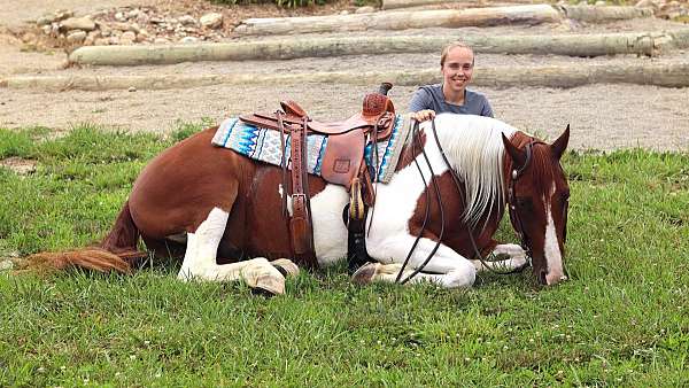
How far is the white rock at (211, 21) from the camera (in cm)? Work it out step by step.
Edge pixels: (199, 20), (223, 20)
Actual span ≈ 35.5 cm
Span in pixels = 223 - 199 = 24 px
Focal length ≈ 1000 px
Distance from the camera = focal length · actual span / span in pixels = 1000 · 35.5 / 24 = 1479.2 cm
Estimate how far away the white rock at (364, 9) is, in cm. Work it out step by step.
Edge pixels: (354, 11), (376, 9)
Actual span ≈ 34.1 cm
Span in pixels = √((376 - 354)² + (11 - 9)²) = 22 px
Distance from the camera = focal length · actual span / span in pixels = 1000 · 34.1 / 22 = 1550.0 cm
